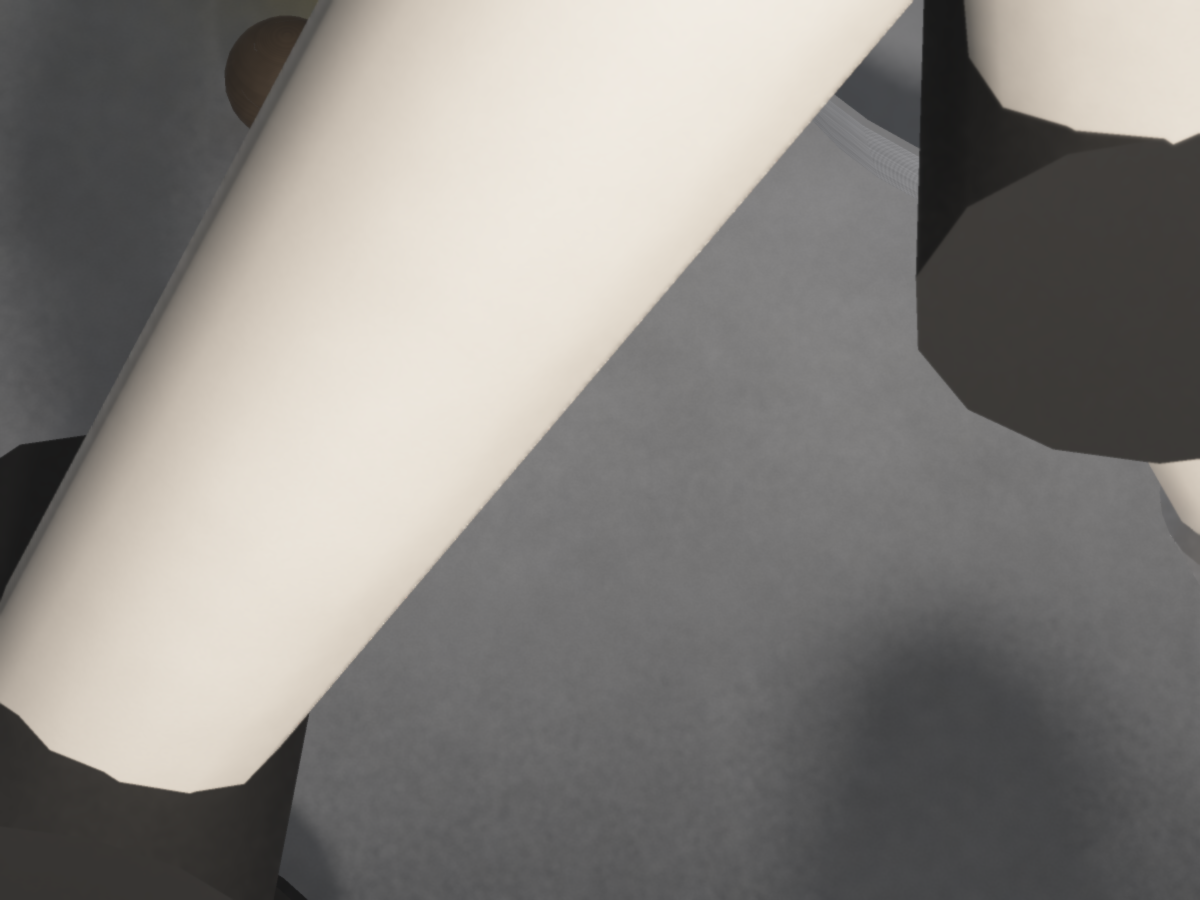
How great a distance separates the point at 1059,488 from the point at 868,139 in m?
0.12

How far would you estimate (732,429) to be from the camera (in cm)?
70.1

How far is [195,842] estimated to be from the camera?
15.00 inches

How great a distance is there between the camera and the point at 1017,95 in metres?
0.29

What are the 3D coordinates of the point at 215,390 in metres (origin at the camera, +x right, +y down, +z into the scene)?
(-0.050, -0.008, 0.298)

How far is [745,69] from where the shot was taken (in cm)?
23.0

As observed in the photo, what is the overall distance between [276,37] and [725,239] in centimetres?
15.5

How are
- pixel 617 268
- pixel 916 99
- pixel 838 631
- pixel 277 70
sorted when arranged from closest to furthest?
pixel 617 268, pixel 838 631, pixel 277 70, pixel 916 99

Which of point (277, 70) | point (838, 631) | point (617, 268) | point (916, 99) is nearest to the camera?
point (617, 268)

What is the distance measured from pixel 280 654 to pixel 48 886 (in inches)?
3.13

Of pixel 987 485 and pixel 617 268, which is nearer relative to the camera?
pixel 617 268

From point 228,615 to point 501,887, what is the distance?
29.8cm

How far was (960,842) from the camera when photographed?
632 mm

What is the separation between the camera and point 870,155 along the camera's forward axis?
0.74m

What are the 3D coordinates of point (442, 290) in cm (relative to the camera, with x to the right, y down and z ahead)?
(-1.8, -1.8, 26.3)

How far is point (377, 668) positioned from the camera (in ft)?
2.11

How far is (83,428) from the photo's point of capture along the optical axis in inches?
26.67

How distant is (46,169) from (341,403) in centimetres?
47.5

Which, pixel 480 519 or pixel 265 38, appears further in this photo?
pixel 265 38

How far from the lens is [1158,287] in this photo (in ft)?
1.01

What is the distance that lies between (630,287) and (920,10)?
564 millimetres

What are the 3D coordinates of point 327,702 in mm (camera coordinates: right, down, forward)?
(-75, 69, 636)

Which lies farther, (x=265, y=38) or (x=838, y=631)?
(x=265, y=38)
